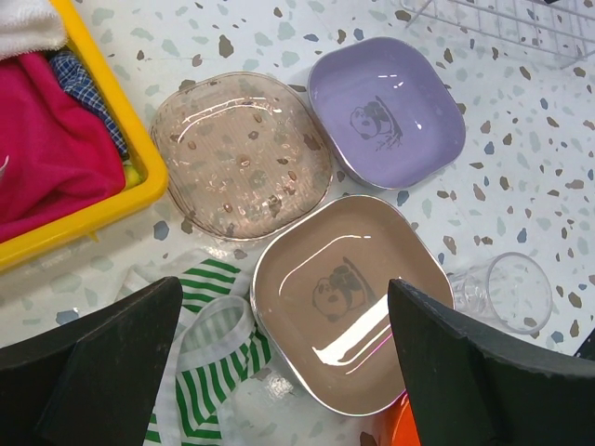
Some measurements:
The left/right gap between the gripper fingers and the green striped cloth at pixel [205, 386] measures 6.0 centimeters left.
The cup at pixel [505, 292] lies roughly 24.2 centimeters from the fingertips.
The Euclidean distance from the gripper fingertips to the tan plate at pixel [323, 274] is 15.4 centimeters.
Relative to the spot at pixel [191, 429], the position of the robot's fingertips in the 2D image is higher.
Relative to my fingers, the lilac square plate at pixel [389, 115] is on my right.
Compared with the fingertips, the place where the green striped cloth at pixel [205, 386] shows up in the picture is lower.
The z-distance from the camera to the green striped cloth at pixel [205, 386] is 25.2 centimeters.
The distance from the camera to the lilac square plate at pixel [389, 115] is 37.5 centimeters.
